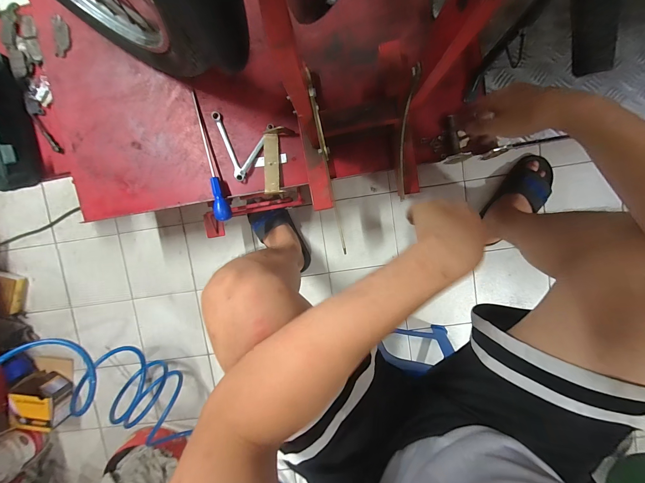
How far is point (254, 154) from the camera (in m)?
0.587
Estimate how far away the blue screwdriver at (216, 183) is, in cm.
58.5
